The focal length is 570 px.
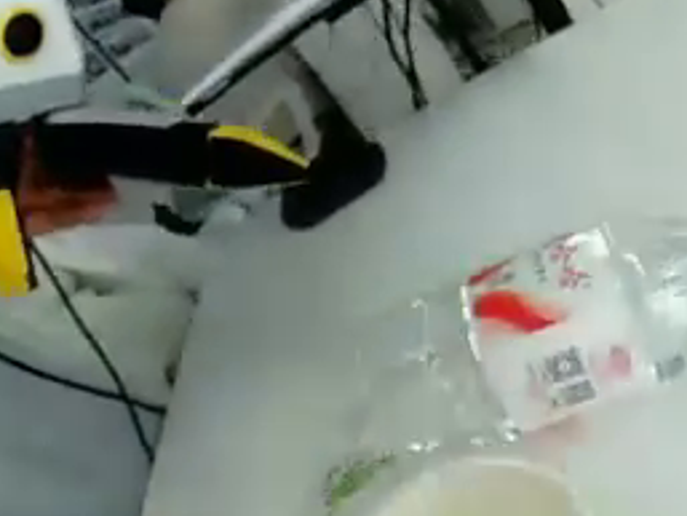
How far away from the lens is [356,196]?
44.0 centimetres

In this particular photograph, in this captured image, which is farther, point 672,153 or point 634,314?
point 672,153

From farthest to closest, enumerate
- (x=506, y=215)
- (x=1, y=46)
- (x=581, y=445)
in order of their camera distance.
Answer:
(x=506, y=215)
(x=1, y=46)
(x=581, y=445)

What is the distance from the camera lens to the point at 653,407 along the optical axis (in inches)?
6.76

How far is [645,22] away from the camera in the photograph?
389 mm

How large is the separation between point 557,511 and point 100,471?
331 millimetres

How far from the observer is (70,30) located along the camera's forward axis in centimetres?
23.6

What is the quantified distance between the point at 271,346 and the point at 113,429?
0.141 metres

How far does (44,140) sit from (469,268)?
8.98 inches

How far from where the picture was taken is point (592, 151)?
30.8 centimetres

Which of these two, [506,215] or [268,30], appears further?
[268,30]

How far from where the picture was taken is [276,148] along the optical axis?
0.809ft

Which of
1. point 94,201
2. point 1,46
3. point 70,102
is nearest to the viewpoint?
point 1,46

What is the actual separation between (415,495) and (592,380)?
0.086 metres

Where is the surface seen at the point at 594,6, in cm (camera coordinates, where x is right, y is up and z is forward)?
(83.5, 85.8, 162.5)

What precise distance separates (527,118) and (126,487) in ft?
1.244

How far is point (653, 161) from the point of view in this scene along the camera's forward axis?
10.53 inches

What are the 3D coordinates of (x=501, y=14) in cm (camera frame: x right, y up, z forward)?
(70.4, 109.4, 229.2)

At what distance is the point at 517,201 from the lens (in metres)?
0.315

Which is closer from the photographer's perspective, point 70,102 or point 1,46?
point 1,46

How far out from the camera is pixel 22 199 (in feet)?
0.905

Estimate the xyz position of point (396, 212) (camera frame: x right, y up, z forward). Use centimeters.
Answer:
(3.7, 3.1, 38.6)

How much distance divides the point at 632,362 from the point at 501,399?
0.044 m
